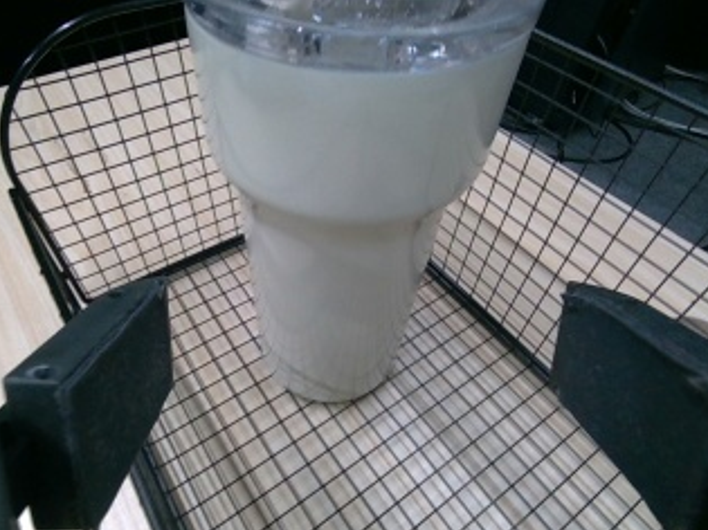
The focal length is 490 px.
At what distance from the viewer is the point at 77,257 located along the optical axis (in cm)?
31.7

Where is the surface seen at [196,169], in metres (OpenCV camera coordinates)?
(-0.127, -0.077, 0.387)

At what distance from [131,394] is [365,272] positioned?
105 millimetres

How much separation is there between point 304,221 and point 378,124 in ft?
0.136

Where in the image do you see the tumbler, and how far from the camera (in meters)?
(349, 187), 0.131 meters

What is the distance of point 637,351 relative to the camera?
7.5cm

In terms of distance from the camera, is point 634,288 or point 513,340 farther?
point 634,288

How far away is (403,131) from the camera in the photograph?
0.395 ft

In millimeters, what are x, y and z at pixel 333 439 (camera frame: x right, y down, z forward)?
(-11, 90, 251)

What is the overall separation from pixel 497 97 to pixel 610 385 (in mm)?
82

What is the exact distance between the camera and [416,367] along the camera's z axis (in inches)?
11.11

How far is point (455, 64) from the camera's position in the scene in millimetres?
112

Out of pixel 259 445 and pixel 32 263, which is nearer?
pixel 259 445

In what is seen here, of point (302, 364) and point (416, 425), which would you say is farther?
point (416, 425)

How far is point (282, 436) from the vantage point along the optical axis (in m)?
0.249

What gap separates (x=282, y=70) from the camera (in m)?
0.111

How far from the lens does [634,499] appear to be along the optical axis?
0.245 meters

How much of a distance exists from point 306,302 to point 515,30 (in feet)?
0.372
